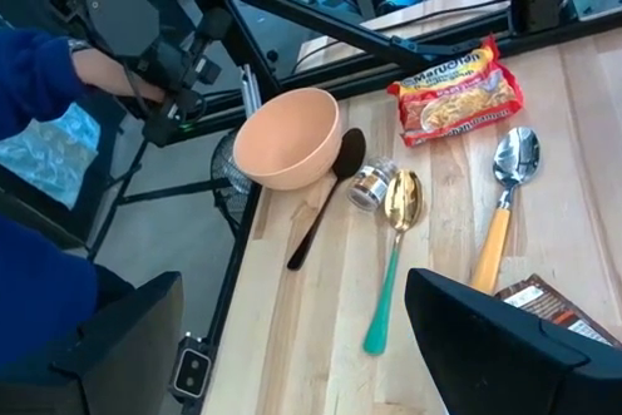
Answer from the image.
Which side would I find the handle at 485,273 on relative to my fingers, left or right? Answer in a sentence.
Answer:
Relative to my fingers, the handle at 485,273 is on my right.
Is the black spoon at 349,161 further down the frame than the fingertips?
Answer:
No.
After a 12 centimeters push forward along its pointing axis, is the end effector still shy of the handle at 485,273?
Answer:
Yes.
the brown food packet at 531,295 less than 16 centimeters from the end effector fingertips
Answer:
No.
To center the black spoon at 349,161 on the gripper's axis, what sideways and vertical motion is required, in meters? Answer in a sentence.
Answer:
To line the gripper up with the black spoon at 349,161 in its own frame, it should move 0.097 meters right and 0.055 meters down.
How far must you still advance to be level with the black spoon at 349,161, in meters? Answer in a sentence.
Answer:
The gripper's remaining advance to be level with the black spoon at 349,161 is 0.422 meters.
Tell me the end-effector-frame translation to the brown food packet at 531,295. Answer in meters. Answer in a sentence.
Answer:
Using the gripper's own axes, the move from the fingertips to the brown food packet at 531,295 is 0.197 meters right, 0.108 meters down and 0.180 meters forward.
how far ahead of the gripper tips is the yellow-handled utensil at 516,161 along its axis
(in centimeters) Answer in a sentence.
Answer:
Moving straight along its axis, the tool tip reaches the level of the yellow-handled utensil at 516,161 after 30.1 centimeters.
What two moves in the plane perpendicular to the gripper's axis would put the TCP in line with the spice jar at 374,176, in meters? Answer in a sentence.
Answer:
Aligning the claw with the spice jar at 374,176 in gripper coordinates takes 0.110 meters right and 0.056 meters down.
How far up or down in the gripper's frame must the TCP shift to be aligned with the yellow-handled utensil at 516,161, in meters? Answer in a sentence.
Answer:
The up/down move of the end effector in its own frame that lines it up with the yellow-handled utensil at 516,161 is 0.028 meters down.
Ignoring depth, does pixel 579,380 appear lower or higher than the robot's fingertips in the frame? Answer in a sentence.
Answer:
Pixel 579,380 is lower in the frame.
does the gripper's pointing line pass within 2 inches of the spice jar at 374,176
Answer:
No.
